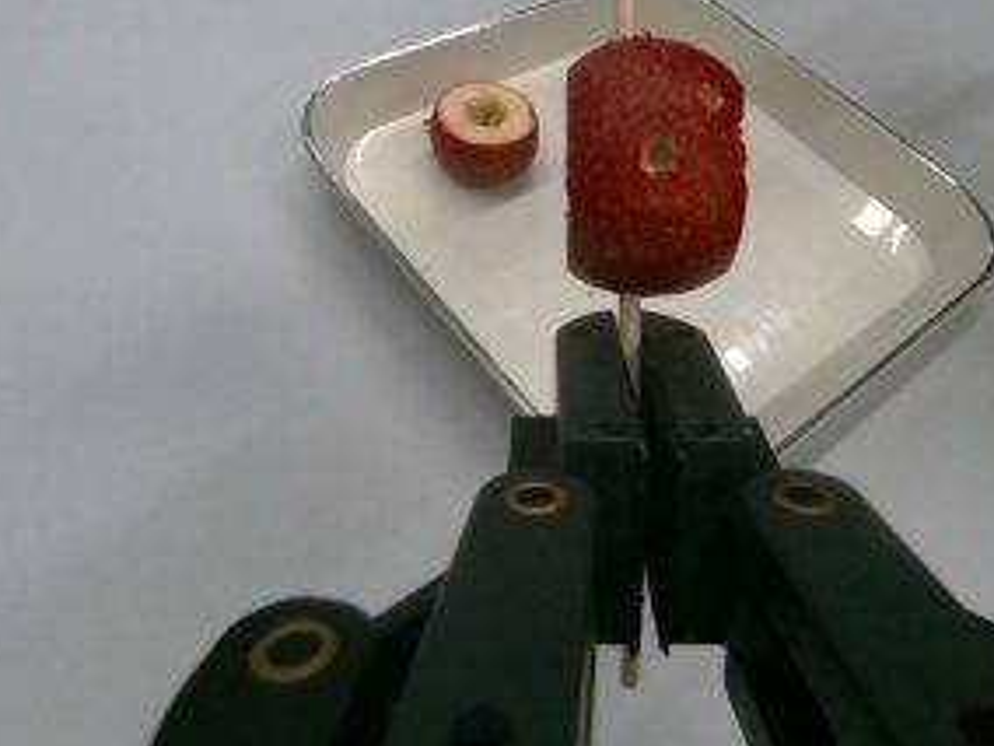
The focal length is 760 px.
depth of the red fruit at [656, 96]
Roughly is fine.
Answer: 0.08 m
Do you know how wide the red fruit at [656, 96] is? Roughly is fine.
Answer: 0.02 m
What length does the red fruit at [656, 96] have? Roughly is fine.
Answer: 0.03 m
